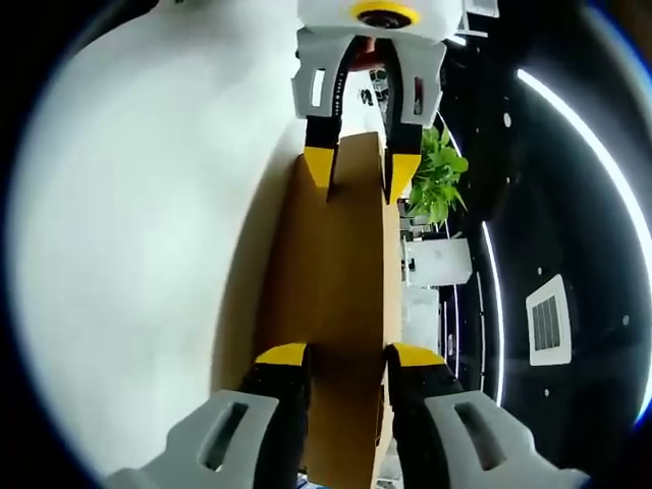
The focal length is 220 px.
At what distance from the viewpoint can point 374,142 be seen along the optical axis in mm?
203

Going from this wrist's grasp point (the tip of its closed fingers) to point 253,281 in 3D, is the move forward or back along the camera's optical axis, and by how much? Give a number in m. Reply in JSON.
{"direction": "forward", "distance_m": 0.027}

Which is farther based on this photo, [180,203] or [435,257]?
[435,257]

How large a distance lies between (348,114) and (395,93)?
423 millimetres

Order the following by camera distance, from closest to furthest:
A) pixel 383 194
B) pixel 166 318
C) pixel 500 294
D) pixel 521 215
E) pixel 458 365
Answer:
pixel 166 318, pixel 383 194, pixel 521 215, pixel 500 294, pixel 458 365

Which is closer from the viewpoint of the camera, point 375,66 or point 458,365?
point 375,66

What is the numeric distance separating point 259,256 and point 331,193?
0.258 feet

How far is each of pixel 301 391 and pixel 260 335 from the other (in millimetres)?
86

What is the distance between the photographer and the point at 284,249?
165 millimetres

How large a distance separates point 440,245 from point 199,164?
5.646 metres

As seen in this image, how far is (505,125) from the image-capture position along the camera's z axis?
7.574 feet

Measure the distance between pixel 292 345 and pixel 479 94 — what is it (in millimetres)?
4787

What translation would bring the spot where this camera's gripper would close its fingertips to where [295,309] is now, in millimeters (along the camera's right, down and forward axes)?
(-41, -15, 7)

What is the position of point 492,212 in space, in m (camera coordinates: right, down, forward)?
(3.004, -0.710, 3.442)

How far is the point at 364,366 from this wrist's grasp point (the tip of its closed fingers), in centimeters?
2.5

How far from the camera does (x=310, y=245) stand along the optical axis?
6.11 inches

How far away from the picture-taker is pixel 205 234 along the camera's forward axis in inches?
4.52

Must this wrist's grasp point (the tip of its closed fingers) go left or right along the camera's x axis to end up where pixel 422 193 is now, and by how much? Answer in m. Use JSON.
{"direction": "right", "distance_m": 0.264}

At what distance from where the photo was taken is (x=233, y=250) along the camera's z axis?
0.138m

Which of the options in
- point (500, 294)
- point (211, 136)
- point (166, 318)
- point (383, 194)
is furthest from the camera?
point (500, 294)

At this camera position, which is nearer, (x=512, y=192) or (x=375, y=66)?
(x=375, y=66)

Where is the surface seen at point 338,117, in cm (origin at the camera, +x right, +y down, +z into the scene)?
(-0.1, -9.5, 13.5)

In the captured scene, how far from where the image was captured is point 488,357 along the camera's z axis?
347.9cm

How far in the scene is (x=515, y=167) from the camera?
2.403m

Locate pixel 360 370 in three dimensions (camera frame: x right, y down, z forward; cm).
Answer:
(1.1, 6.6, 10.3)

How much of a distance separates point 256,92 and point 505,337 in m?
4.496

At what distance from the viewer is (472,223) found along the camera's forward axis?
4426mm
